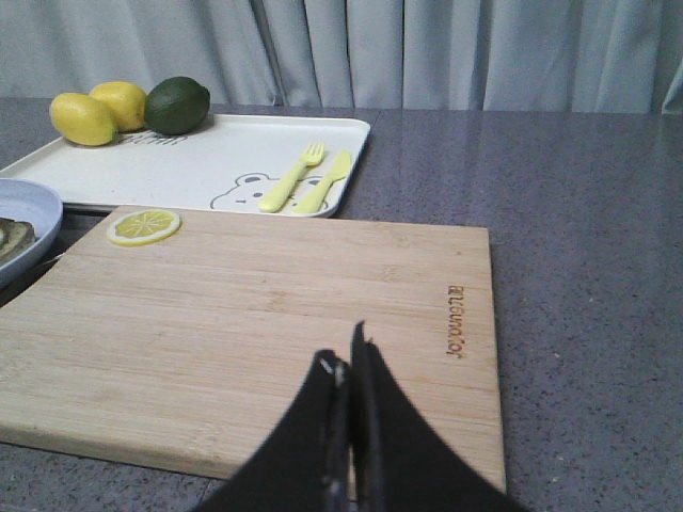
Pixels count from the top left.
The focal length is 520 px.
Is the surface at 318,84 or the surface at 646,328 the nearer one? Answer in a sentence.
The surface at 646,328 is closer.
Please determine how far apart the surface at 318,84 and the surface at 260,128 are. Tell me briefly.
0.131 m or so.
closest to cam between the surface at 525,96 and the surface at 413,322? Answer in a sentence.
The surface at 413,322 sits closer.
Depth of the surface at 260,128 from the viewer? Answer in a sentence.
I'd estimate 0.690 m.
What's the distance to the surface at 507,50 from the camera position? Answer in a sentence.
The camera is 0.686 m from the surface at 507,50.
